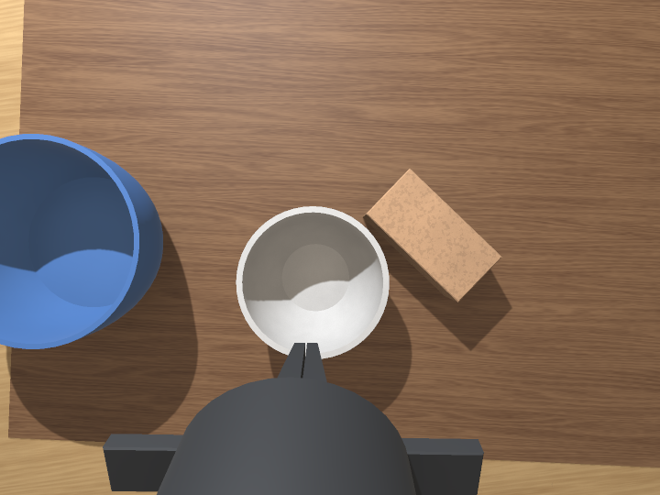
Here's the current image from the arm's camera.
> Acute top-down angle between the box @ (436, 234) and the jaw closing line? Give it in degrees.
43
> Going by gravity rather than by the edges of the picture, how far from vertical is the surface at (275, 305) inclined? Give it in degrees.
34
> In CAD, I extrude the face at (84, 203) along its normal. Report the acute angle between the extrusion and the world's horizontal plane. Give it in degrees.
90
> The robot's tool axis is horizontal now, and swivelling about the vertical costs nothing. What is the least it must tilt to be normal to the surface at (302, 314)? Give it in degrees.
40
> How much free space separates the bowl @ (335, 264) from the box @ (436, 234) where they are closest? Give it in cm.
1
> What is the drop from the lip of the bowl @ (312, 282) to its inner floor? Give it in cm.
5
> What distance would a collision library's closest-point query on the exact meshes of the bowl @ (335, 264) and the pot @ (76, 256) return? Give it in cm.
6
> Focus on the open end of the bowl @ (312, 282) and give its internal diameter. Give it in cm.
11
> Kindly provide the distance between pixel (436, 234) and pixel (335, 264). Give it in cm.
9
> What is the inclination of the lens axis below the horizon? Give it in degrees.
89
